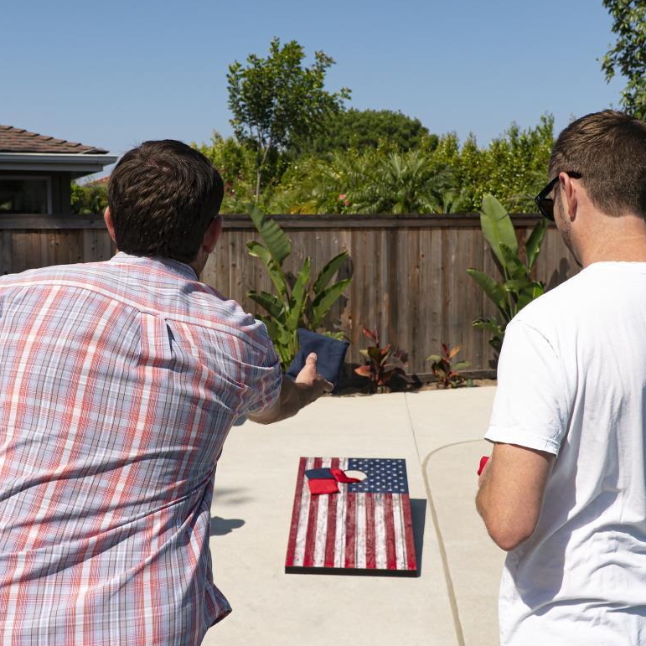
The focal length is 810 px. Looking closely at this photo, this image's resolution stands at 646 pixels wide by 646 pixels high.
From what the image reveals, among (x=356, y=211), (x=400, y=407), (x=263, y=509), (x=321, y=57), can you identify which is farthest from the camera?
(x=321, y=57)

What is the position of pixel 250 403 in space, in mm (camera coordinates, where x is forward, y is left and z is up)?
(1585, 141, -155)

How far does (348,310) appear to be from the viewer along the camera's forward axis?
9115mm

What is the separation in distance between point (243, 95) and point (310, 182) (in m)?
11.9

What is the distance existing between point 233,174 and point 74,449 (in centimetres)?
2992

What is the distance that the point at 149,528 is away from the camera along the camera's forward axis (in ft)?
4.53

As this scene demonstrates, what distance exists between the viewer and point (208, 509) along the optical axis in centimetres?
153

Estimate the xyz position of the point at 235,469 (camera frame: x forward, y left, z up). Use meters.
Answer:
(6.13, 0.65, -1.09)

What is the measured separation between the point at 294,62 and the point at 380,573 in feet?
94.9

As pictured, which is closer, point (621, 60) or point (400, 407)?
point (400, 407)

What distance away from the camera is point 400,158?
1534 centimetres

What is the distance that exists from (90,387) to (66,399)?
0.04 meters

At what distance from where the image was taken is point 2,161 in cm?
1452

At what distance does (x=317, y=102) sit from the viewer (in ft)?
104

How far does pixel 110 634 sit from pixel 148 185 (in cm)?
78

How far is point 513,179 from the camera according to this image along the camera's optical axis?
20.5 m

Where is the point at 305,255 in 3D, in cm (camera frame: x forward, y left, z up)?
(904, 20, 75)

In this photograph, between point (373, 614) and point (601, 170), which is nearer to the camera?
point (601, 170)

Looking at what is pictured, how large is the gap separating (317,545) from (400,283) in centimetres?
508

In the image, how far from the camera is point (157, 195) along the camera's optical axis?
1.51 metres

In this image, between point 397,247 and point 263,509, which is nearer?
point 263,509

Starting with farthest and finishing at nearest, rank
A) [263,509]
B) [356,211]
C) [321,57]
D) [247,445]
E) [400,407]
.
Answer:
1. [321,57]
2. [356,211]
3. [400,407]
4. [247,445]
5. [263,509]

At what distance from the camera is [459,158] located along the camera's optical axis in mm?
21880
